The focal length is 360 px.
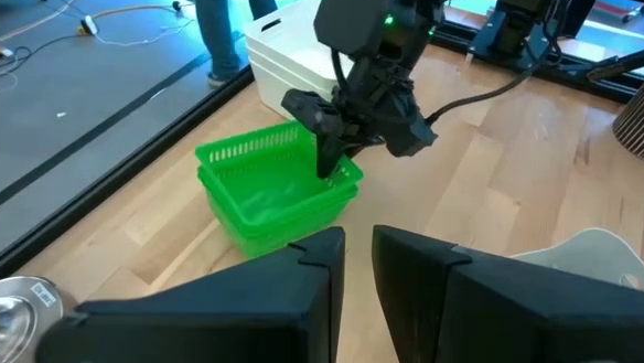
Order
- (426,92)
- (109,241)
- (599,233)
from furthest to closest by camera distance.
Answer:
(426,92) > (109,241) > (599,233)

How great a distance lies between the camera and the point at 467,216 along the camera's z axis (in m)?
0.460

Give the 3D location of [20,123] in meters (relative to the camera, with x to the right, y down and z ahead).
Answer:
(-1.569, -0.304, 1.833)

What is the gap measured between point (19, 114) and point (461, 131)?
2.270 m

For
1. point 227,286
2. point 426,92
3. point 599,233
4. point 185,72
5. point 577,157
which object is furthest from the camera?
point 185,72

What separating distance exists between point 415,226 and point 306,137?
18.3cm

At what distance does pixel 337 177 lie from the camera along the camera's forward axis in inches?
17.09

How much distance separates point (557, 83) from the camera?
25.35 inches

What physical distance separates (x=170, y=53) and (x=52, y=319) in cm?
222.0

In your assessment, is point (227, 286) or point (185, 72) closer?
point (227, 286)

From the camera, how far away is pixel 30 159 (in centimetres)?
167.5

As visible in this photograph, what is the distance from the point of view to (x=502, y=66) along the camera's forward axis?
0.661 m

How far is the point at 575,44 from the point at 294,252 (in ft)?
2.793

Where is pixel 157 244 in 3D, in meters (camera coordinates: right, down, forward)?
(-0.204, 0.078, 0.438)

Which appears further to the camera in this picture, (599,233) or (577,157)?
(577,157)

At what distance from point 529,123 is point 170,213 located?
0.565 meters

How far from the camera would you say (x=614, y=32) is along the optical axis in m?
0.732

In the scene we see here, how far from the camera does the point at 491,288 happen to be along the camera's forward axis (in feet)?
0.167

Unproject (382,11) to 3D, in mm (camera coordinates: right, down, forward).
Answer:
(47, -133, 280)

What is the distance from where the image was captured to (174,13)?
2.577 meters

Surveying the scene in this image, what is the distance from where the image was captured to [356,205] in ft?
1.551

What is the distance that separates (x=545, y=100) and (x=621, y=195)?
0.690ft

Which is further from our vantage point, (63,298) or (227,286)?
(63,298)
